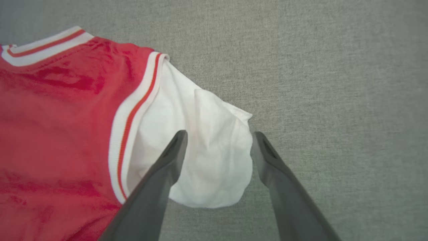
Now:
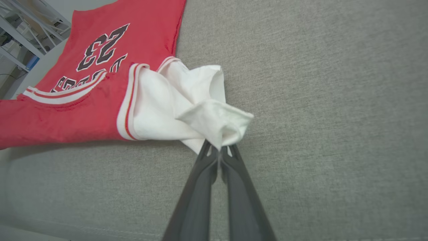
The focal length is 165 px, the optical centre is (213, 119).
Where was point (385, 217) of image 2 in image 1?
out of view
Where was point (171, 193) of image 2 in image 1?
out of view
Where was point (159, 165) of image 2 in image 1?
out of view
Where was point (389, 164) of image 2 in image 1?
out of view
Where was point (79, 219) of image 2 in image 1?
out of view
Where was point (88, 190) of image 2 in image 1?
out of view
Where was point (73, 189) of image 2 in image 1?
out of view
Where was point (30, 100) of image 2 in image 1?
out of view
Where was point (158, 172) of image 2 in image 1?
out of view
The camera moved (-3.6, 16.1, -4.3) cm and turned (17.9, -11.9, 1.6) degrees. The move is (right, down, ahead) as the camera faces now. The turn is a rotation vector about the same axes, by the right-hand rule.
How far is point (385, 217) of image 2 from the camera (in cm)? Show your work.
Match in image 1: out of view, so can't triangulate
Depth by eye ≈ 8.6 cm
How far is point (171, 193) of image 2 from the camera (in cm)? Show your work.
Match in image 1: out of view, so can't triangulate
Depth by eye ≈ 13.8 cm
